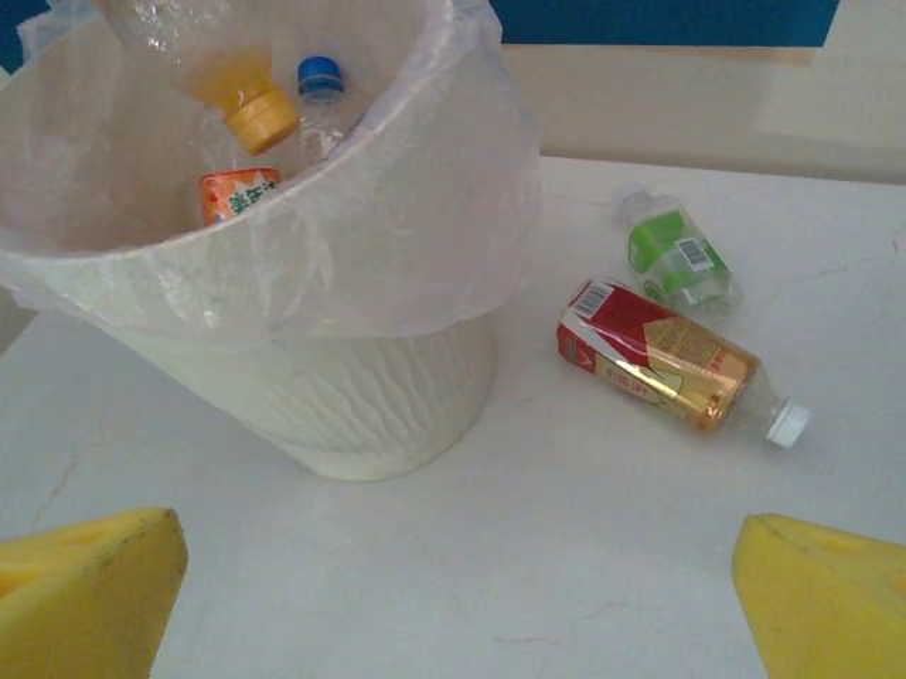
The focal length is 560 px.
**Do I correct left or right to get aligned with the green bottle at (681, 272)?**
right

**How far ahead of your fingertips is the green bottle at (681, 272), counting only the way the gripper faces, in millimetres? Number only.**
350

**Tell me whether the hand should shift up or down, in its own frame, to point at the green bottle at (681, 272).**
down

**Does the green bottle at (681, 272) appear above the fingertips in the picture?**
yes

